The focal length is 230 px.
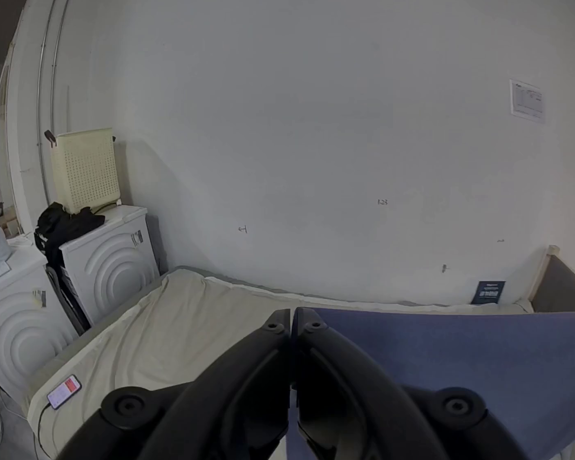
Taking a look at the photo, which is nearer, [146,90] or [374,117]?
[374,117]

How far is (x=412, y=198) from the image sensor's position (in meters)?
0.842

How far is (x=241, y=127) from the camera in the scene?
944 mm

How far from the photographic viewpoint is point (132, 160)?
4.040 ft

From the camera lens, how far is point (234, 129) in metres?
0.956

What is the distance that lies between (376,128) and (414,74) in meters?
0.271

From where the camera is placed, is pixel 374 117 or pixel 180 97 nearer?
pixel 374 117

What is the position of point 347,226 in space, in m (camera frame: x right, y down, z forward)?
(0.256, -0.014, 0.971)

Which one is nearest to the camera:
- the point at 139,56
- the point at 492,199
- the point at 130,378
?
the point at 130,378

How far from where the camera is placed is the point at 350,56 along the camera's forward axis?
0.698 meters

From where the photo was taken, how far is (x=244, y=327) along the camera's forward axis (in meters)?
0.867

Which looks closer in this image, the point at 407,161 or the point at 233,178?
the point at 407,161

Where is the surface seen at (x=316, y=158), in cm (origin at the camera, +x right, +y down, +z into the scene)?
(11.9, -28.8, 90.1)

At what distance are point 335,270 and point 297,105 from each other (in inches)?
29.55

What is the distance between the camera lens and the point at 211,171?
107.7 cm

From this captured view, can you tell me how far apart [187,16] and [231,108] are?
2.051 ft

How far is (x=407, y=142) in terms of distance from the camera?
76.8cm

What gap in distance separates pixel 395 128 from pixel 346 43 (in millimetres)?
390

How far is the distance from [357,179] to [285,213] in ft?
1.146

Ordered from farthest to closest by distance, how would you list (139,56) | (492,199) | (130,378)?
1. (139,56)
2. (492,199)
3. (130,378)

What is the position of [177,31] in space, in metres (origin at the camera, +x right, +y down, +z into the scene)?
(-0.584, -1.024, 0.821)

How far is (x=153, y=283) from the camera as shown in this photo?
107.1cm

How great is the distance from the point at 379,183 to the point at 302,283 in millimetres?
612
